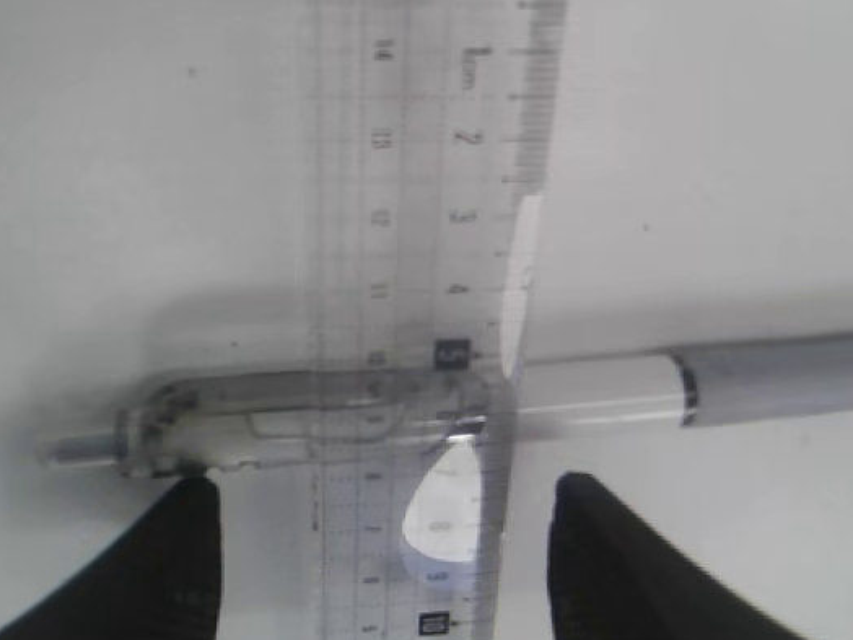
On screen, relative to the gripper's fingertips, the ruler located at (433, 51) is higher.
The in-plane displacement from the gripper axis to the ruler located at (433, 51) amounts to 0.6 centimeters right and 6.8 centimeters up.
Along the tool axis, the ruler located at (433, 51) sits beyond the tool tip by 0.8 centimeters.
